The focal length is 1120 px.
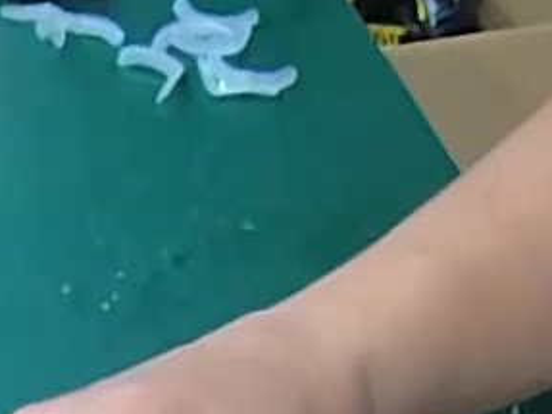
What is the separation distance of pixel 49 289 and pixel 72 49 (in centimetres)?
19.1

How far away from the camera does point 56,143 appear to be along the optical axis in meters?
0.504

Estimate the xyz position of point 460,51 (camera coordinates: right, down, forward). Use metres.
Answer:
(0.120, -0.102, 0.754)

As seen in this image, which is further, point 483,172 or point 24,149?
point 24,149

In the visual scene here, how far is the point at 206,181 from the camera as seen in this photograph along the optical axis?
1.597 feet

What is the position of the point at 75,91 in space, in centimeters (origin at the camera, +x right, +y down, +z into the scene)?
(-10.0, -5.8, 55.6)

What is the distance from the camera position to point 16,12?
0.593 meters

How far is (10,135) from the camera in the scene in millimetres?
506

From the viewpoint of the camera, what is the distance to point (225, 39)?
0.583 m

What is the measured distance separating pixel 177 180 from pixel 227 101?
70 millimetres

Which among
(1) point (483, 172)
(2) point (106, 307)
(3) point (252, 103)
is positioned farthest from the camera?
(3) point (252, 103)

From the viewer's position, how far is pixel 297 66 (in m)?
0.558

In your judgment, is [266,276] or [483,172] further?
[266,276]

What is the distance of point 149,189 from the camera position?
1.572 feet

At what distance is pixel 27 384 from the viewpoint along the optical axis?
0.392 meters

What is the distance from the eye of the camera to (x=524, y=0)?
152.3cm

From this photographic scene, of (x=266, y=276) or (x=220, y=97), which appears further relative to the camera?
(x=220, y=97)

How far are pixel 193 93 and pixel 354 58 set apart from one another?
0.280 feet

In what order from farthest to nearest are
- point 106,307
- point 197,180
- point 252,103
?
point 252,103 → point 197,180 → point 106,307

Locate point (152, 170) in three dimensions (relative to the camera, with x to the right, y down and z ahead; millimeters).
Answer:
(-54, -16, 490)

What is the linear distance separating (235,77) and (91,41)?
9.0cm

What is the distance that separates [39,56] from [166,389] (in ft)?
1.186

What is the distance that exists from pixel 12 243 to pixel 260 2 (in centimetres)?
25.7
